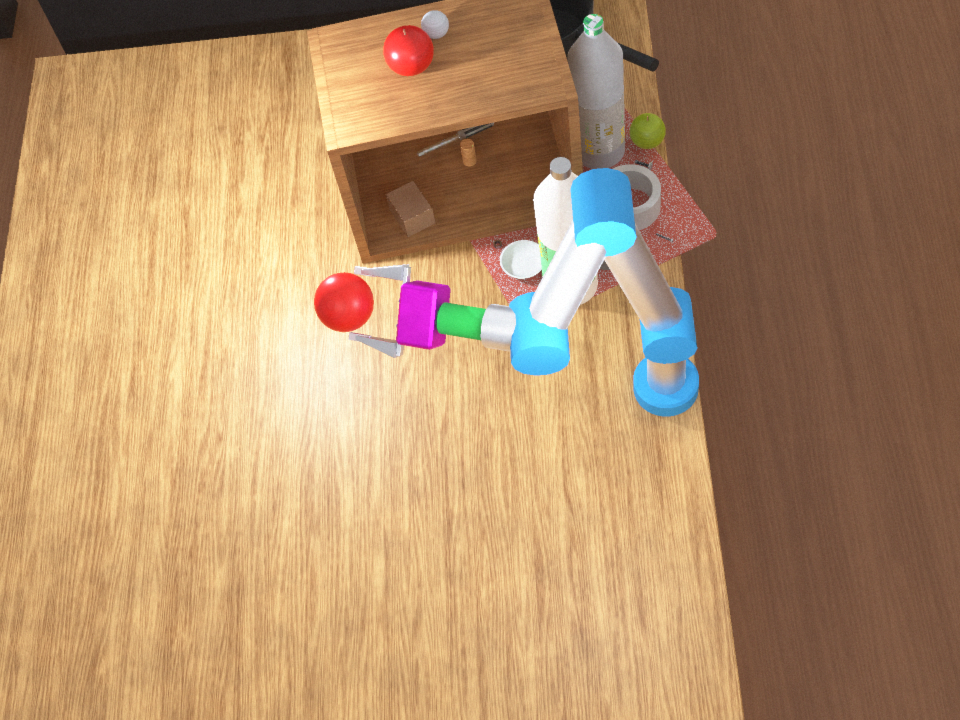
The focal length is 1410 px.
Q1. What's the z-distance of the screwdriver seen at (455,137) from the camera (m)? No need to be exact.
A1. 2.4 m

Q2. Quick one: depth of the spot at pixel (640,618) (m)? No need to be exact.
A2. 2.0 m

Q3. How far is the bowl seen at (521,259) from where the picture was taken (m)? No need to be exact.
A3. 2.3 m

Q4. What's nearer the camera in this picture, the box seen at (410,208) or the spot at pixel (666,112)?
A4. the box seen at (410,208)

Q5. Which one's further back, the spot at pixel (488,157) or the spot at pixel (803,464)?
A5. the spot at pixel (803,464)

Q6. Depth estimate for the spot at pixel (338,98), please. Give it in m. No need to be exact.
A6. 2.1 m

